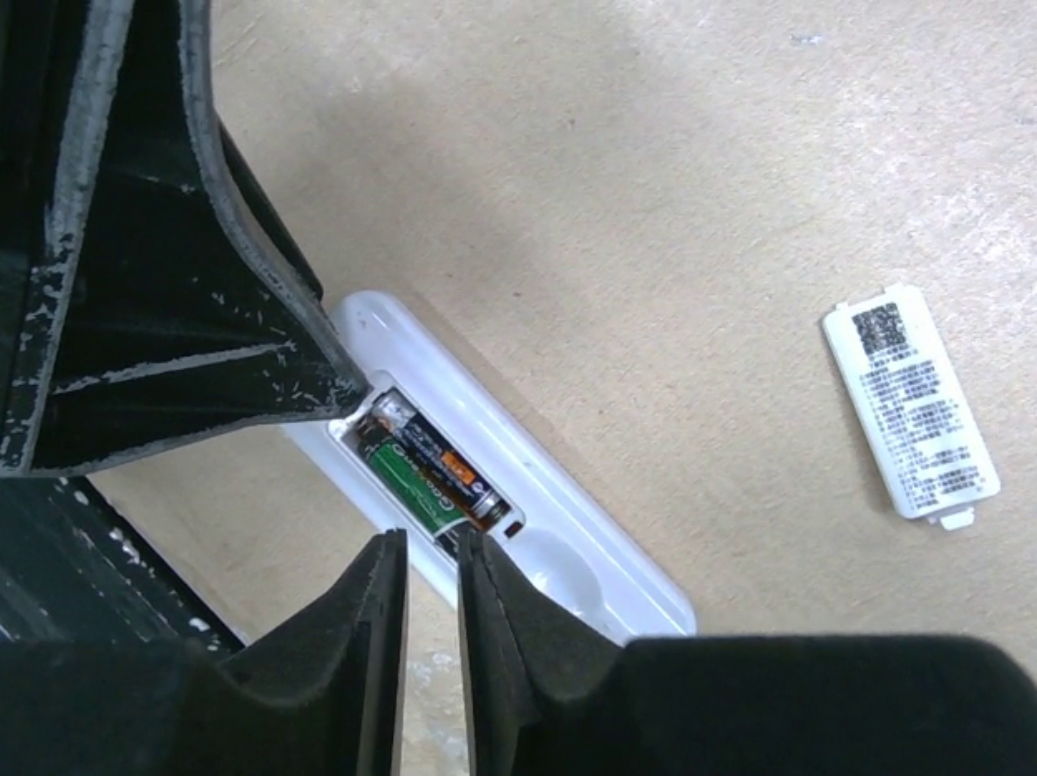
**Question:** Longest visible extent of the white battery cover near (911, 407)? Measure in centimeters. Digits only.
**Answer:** 6.1

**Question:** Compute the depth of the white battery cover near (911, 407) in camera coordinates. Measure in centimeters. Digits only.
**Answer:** 17.9

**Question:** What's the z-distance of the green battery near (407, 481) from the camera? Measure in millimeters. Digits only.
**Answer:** 194

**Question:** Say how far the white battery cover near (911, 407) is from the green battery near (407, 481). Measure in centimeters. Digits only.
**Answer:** 13.0

